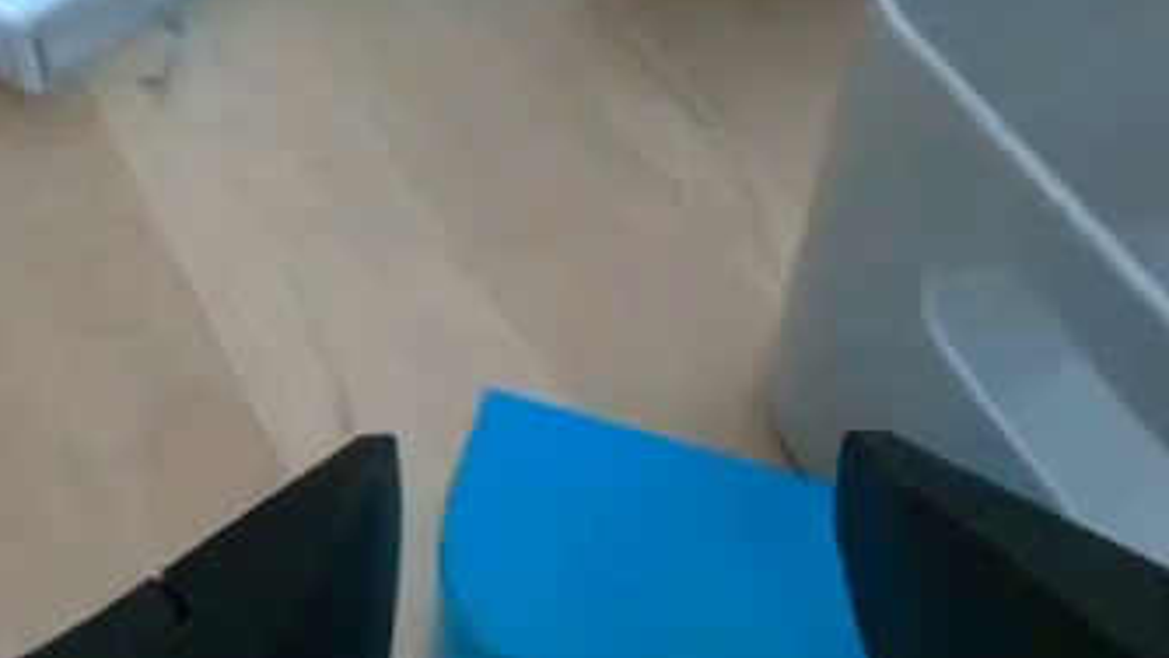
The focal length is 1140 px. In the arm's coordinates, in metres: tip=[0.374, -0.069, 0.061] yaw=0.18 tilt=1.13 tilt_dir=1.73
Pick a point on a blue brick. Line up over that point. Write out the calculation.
Blue brick: pixel (649, 617)
Where the gripper would land: (583, 630)
Error right in the picture ≈ 0.008 m
Error up in the picture ≈ 0.003 m
Picture right, in the arm's axes = (cos(yaw), sin(yaw)) = (cos(0.18), sin(0.18)) = (0.984, 0.179)
Picture up, in the arm's axes = (-sin(yaw), cos(yaw)) = (-0.179, 0.984)
Move = error right × picture right + error up × picture up = 0.008 × (0.984, 0.179) + 0.003 × (-0.179, 0.984) = (0.007, 0.004) m
Target = tip + move = (0.374, -0.069) + (0.007, 0.004) = (0.381, -0.065) m
Length of the move = √(0.007² + 0.004²) = 0.008 m
Lined up before the move (within 0.02 m)? 0.008 < 0.02, so yes
